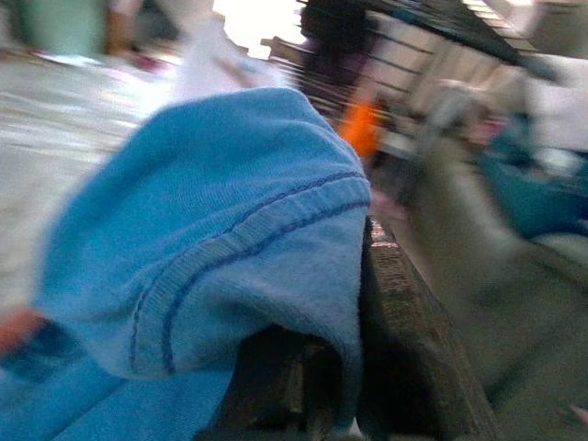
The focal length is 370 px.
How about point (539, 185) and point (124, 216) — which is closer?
point (124, 216)

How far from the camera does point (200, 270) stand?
63 mm

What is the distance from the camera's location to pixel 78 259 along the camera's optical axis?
8.6 cm

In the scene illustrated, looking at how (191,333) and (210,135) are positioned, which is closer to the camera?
(191,333)

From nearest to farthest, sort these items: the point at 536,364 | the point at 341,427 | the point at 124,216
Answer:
the point at 341,427 < the point at 124,216 < the point at 536,364

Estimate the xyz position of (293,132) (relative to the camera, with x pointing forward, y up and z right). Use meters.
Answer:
(0.086, 0.019, 0.000)

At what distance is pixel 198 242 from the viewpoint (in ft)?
0.221

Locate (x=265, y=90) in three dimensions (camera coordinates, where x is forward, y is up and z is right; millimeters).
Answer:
(96, 33, -8)

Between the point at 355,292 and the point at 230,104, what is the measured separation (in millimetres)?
55

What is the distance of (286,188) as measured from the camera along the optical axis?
0.073m

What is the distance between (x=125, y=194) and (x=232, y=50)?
55.1 cm

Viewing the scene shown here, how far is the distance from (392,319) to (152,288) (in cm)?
4.1

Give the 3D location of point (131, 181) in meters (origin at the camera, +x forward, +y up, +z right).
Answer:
(0.088, 0.008, -0.039)

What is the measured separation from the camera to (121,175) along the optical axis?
3.50 inches

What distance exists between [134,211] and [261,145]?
0.108 feet

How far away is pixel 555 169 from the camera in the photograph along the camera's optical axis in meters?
0.933

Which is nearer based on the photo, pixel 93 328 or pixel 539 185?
pixel 93 328

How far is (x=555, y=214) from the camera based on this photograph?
0.963 meters

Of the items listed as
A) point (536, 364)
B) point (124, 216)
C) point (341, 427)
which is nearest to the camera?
point (341, 427)

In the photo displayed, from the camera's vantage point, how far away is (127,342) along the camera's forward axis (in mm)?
69

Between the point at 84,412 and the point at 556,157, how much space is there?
1.095 metres

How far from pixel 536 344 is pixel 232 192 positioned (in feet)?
3.373

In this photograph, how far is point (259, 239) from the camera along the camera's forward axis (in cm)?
6.6
